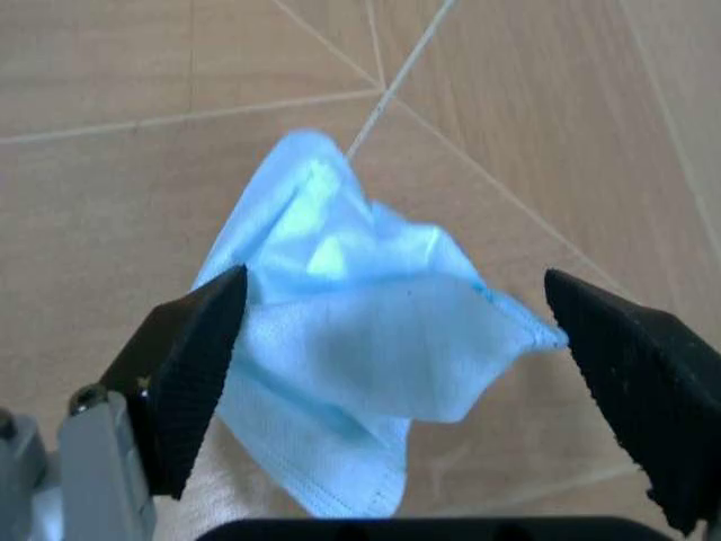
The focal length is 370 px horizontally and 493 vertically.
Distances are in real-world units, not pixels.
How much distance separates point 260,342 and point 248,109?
10.3cm

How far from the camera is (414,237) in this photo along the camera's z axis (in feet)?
0.430

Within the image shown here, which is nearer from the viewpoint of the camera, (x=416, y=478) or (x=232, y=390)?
(x=232, y=390)

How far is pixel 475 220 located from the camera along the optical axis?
177 millimetres

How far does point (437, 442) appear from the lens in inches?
6.02

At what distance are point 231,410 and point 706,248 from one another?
0.229 meters

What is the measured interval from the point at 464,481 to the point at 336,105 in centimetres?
14.6

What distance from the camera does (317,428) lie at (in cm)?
12.6

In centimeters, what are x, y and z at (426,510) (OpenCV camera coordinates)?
(2.8, 7.2, 14.6)

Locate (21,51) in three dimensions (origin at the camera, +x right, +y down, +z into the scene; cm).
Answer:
(-17.3, -8.5, 18.6)

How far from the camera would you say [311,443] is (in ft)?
0.410

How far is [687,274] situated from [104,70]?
303 millimetres

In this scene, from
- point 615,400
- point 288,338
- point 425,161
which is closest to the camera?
point 615,400

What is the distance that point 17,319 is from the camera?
15.5 cm

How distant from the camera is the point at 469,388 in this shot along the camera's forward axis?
126mm

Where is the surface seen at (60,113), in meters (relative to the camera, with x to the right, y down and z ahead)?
(-0.148, -0.059, 0.179)

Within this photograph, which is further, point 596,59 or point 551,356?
point 596,59

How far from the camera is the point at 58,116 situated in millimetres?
178

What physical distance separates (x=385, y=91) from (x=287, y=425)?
0.134 metres

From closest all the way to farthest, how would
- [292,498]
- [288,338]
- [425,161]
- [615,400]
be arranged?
1. [615,400]
2. [288,338]
3. [292,498]
4. [425,161]

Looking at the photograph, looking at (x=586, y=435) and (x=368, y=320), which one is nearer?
(x=368, y=320)

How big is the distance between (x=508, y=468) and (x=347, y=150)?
131 millimetres

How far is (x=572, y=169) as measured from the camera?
0.611 ft
